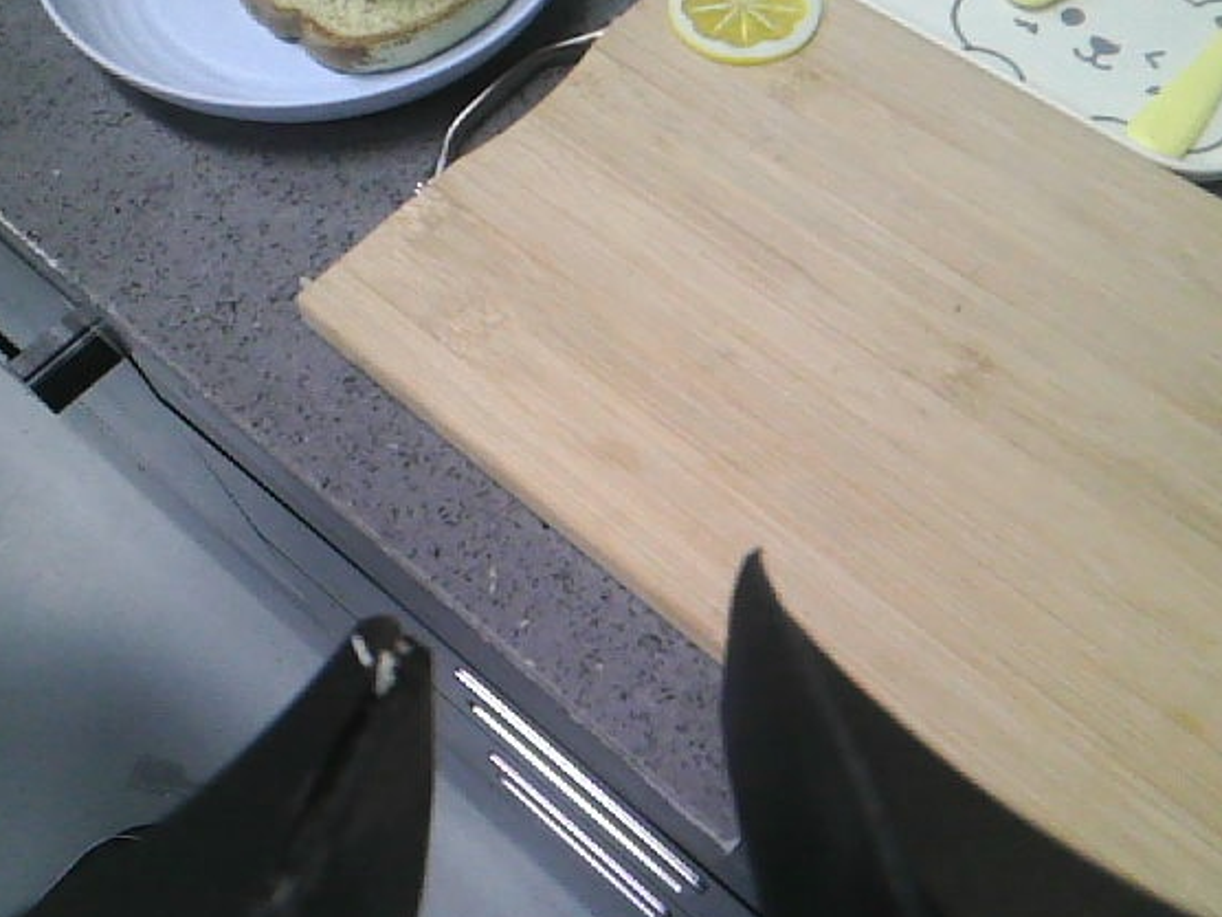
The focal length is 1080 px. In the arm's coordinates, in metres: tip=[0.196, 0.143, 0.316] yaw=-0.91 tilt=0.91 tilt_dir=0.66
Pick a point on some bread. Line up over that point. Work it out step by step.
Bread: pixel (392, 23)
Spot straight below the gripper: (582, 908)
Gap right in the image ≈ -0.064 m
Gap up in the image ≈ 0.308 m
Image right, in the arm's axes = (cos(yaw), sin(yaw)) = (cos(-0.91), sin(-0.91)) = (0.614, -0.790)
Image up, in the arm's axes = (-sin(yaw), cos(yaw)) = (0.790, 0.614)
Move = gap right × image right + gap up × image up = -0.064 × (0.614, -0.790) + 0.308 × (0.790, 0.614) = (0.204, 0.240) m
Target = tip + move = (0.196, 0.143) + (0.204, 0.240) = (0.400, 0.383) m
Length of the move = √(0.204² + 0.240²) = 0.315 m
Lined up before the move (within 0.02 m)? 0.315 ≥ 0.02, so no
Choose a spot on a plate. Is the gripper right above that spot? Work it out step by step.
Plate: pixel (152, 12)
Spot straight below the gripper: (582, 908)
Gap right in the image ≈ -0.168 m
Gap up in the image ≈ 0.338 m
Image right, in the arm's axes = (cos(yaw), sin(yaw)) = (cos(-0.91), sin(-0.91)) = (0.614, -0.790)
Image up, in the arm's axes = (-sin(yaw), cos(yaw)) = (0.790, 0.614)
Move = gap right × image right + gap up × image up = -0.168 × (0.614, -0.790) + 0.338 × (0.790, 0.614) = (0.164, 0.340) m
Target = tip + move = (0.196, 0.143) + (0.164, 0.340) = (0.360, 0.483) m
Length of the move = √(0.164² + 0.340²) = 0.377 m
Lined up (within 0.02 m)? 0.377 ≥ 0.02, so no
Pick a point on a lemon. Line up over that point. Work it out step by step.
Lemon: pixel (743, 9)
Spot straight below the gripper: (582, 908)
Gap right in the image ≈ 0.072 m
Gap up in the image ≈ 0.310 m
Image right, in the arm's axes = (cos(yaw), sin(yaw)) = (cos(-0.91), sin(-0.91)) = (0.614, -0.790)
Image up, in the arm's axes = (-sin(yaw), cos(yaw)) = (0.790, 0.614)
Move = gap right × image right + gap up × image up = 0.072 × (0.614, -0.790) + 0.310 × (0.790, 0.614) = (0.289, 0.133) m
Target = tip + move = (0.196, 0.143) + (0.289, 0.133) = (0.485, 0.276) m
Length of the move = √(0.289² + 0.133²) = 0.318 m
Lined up before the move (within 0.02 m)? 0.318 ≥ 0.02, so no
